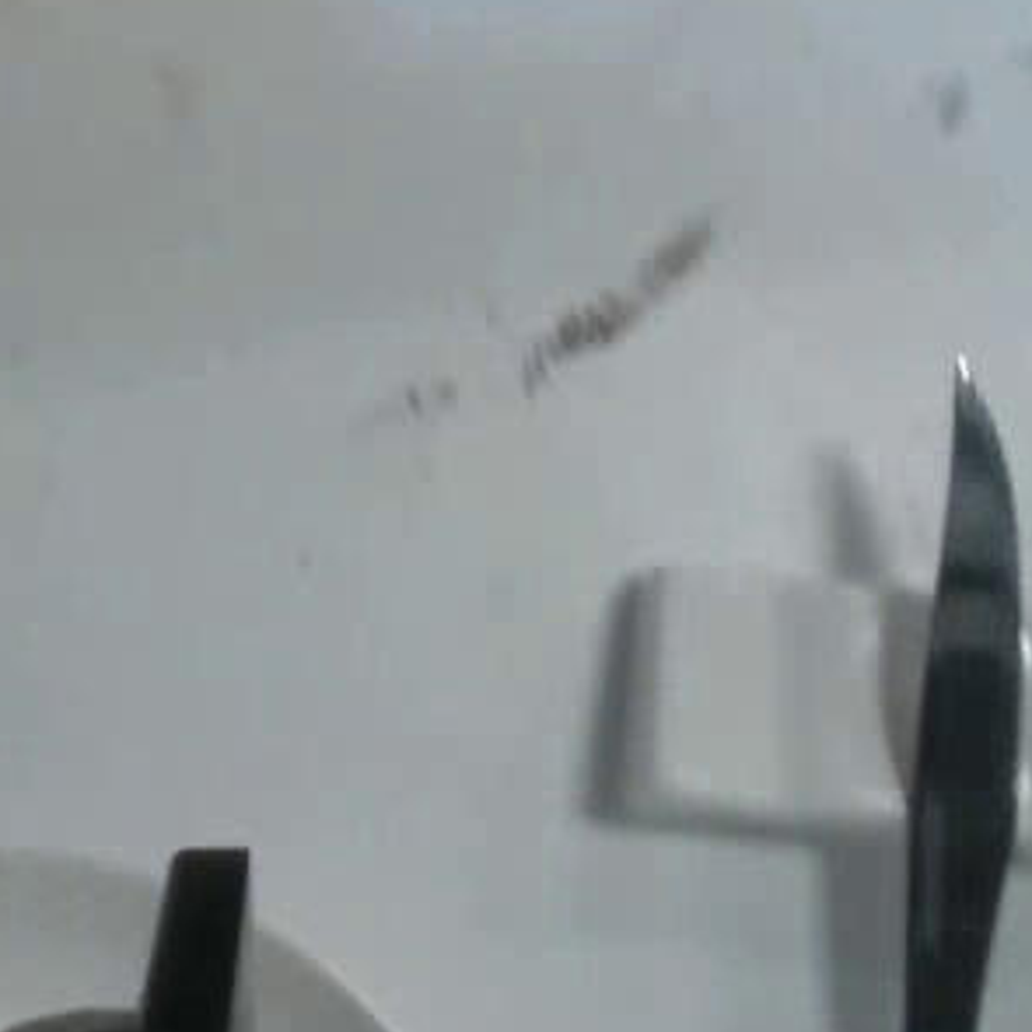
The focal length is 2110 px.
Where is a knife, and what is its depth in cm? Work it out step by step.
Pixel: (974, 655)
Opposite edges: (910, 805), (1014, 811)
Size in pixels = √((1014 - 910)² + (811 - 805)²) = 104 px
Real size ≈ 1.7 cm
Distance from the camera = focal length × real size / size in pixels = 2110 × 1.7 / 104 = 34.5 cm
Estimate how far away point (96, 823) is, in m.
0.354
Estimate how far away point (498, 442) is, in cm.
37.1
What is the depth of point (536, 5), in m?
0.387
